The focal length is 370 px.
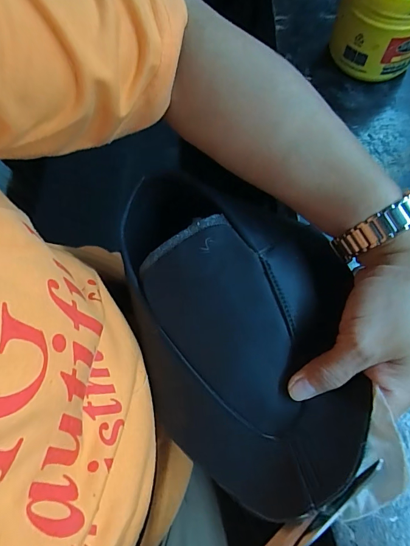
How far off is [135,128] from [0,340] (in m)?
0.165

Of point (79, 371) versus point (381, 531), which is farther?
point (381, 531)

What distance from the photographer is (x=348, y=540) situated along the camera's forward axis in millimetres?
254

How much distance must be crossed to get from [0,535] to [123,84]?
230mm

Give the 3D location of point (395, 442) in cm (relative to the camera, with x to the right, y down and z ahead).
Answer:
(10.0, 8.9, 18.9)

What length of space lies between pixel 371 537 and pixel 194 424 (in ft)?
0.487

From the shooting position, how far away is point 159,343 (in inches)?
10.90

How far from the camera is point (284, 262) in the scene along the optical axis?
0.827 feet

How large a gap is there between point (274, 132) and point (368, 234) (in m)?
0.083

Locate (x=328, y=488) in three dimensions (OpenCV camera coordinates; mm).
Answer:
(67, 116, 195)

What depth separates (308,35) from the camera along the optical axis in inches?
16.79

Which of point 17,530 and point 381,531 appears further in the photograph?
point 381,531

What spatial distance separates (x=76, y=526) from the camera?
197mm

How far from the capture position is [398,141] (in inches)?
14.89

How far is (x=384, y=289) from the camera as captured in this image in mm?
198

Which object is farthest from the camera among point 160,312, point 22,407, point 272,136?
point 160,312

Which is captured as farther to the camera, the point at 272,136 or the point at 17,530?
the point at 272,136

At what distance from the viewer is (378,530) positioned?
0.256 m

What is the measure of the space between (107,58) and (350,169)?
145 millimetres

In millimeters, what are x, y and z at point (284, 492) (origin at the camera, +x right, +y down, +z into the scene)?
(47, 127, 212)

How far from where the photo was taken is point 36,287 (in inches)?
7.57

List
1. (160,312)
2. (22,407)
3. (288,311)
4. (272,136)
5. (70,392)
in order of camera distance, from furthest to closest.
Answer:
(160,312), (288,311), (272,136), (70,392), (22,407)

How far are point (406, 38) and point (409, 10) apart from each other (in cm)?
2.7
